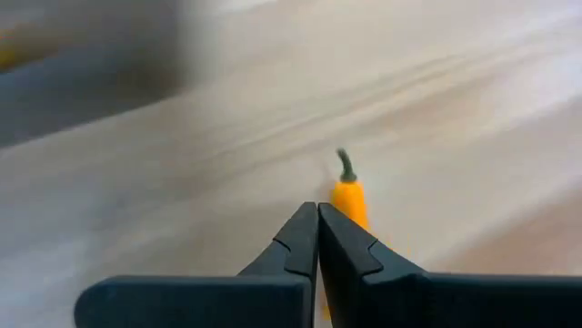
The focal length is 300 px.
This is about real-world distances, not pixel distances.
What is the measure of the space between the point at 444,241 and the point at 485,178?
38mm

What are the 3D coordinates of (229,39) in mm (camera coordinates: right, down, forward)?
(-26, -52, 121)

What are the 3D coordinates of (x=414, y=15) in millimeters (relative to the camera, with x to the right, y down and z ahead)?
(59, -73, 141)

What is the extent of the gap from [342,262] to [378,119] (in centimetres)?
8.1

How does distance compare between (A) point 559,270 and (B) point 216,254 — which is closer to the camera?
(B) point 216,254

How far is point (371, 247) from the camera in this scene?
70mm

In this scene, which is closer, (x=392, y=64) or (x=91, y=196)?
(x=91, y=196)

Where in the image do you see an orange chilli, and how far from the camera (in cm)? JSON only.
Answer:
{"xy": [350, 193], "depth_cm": 12.5}

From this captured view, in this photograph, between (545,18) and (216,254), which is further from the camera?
(545,18)

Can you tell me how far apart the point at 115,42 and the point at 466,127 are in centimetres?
15.9

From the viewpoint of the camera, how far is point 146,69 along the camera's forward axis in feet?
0.370

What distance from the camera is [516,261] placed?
0.143m

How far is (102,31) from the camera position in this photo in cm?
11.0

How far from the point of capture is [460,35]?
14.6cm

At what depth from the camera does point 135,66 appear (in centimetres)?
11.2

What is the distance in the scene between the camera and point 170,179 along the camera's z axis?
0.369 feet

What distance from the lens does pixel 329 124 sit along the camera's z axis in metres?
0.128
